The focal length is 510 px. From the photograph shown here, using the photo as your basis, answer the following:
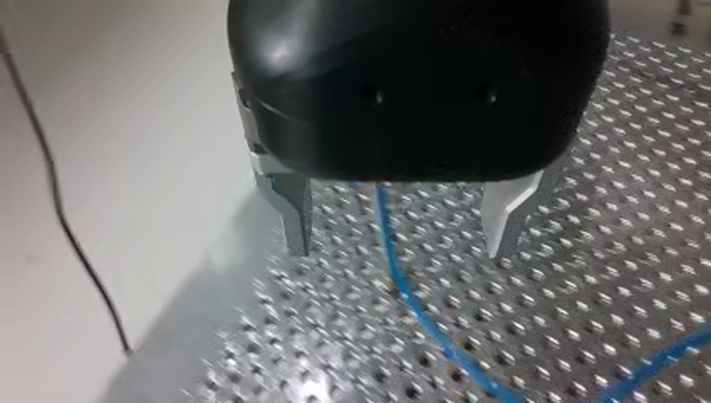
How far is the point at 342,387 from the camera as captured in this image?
0.309 metres

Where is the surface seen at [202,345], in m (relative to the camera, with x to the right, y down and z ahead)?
(-0.103, 0.086, 0.334)

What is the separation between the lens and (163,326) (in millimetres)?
345

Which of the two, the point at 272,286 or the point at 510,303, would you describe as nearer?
the point at 510,303

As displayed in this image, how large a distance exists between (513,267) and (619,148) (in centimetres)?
13.1

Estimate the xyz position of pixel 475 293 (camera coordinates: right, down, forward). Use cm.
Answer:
(7.5, 5.2, 33.1)

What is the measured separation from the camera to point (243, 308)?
1.132 feet

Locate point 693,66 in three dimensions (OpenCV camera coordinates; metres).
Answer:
(0.272, -0.119, 0.416)

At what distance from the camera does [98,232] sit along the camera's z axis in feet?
1.552

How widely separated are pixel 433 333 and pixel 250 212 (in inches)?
6.50

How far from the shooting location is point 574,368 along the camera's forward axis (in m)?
0.296

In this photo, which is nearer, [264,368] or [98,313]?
[264,368]

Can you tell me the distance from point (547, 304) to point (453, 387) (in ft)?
0.260

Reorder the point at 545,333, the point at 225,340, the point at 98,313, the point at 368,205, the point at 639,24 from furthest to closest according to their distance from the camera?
the point at 639,24 > the point at 98,313 > the point at 368,205 > the point at 225,340 > the point at 545,333

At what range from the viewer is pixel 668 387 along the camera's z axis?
28.4cm

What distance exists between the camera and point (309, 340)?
0.328 meters

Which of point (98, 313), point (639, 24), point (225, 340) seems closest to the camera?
point (225, 340)

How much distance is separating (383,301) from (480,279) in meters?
0.065

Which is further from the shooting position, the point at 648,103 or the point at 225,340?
the point at 648,103

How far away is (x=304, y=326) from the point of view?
33.3 centimetres

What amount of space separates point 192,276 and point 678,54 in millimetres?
428

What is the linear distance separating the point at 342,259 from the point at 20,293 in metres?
0.284

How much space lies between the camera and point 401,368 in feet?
1.014
